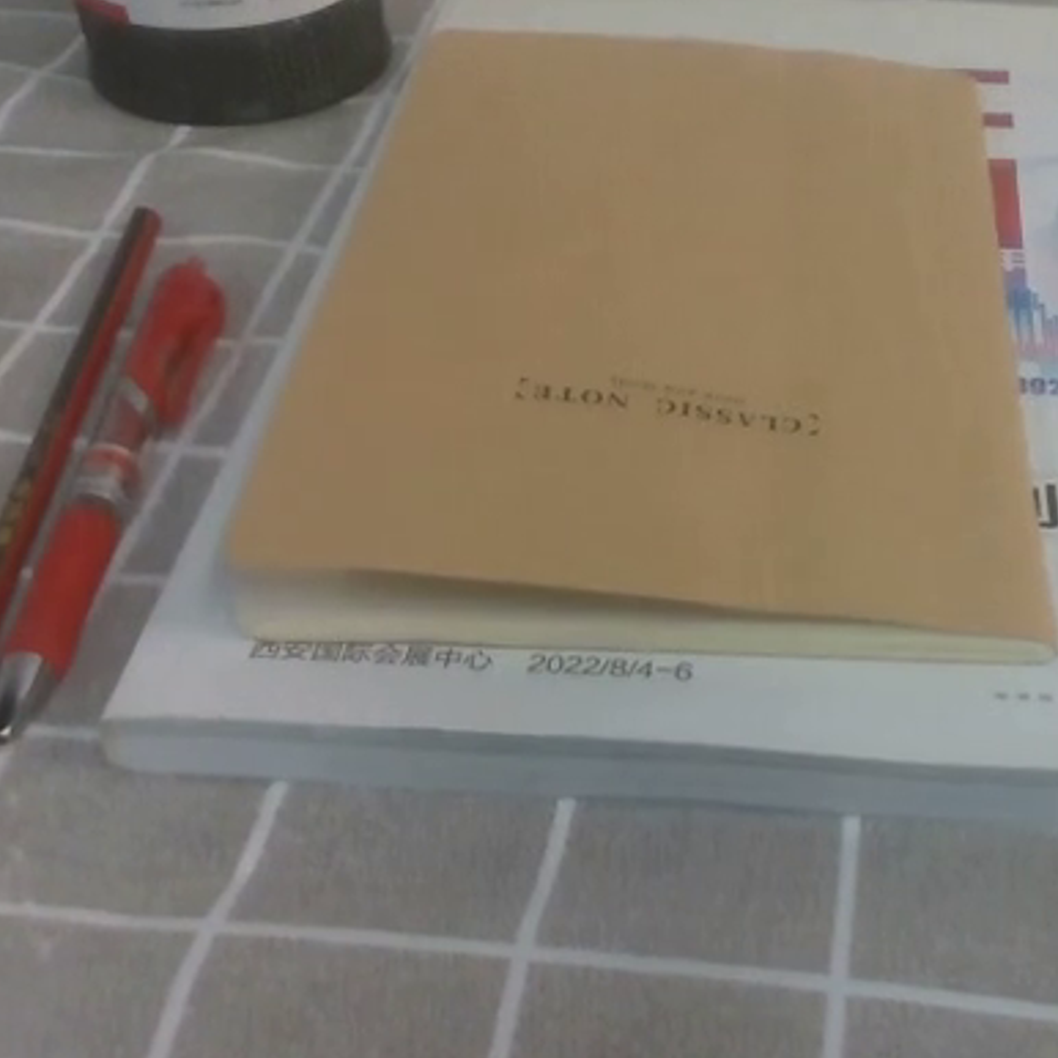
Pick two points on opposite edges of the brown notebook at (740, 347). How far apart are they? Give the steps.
Physical span: about 14.1 cm
Endpoints: (306, 333), (1013, 356)
Span in pixels = sqrt((1013 - 306)^2 + (356 - 333)^2) = 707 px
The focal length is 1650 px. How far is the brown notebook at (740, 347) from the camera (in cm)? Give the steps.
Depth = focal length * physical span / span in pixels = 1650 * 14.1 / 707 = 32.9 cm
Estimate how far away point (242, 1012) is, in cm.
24.7
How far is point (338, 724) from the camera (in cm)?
27.4
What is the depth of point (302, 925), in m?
0.259
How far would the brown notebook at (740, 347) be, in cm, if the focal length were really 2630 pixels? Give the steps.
Depth = focal length * physical span / span in pixels = 2630 * 14.1 / 707 = 52.5 cm
